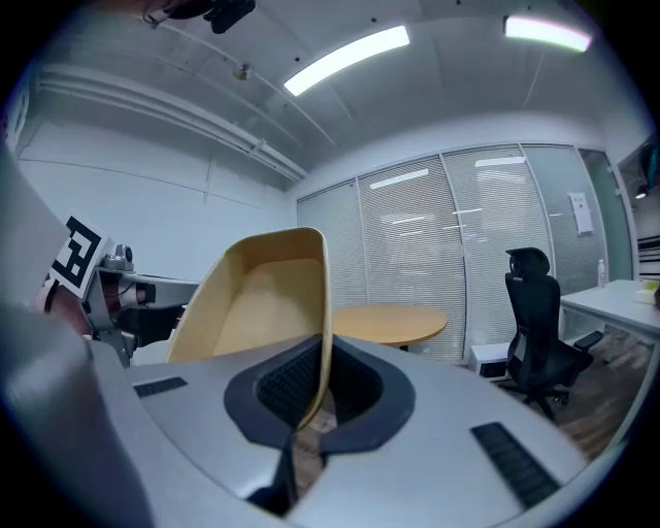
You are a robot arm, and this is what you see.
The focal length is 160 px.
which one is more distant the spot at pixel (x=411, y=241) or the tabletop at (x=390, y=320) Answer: The spot at pixel (x=411, y=241)
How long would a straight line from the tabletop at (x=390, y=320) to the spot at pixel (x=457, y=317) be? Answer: 95 centimetres
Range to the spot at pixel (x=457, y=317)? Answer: 132 centimetres
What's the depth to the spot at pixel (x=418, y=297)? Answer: 156 centimetres
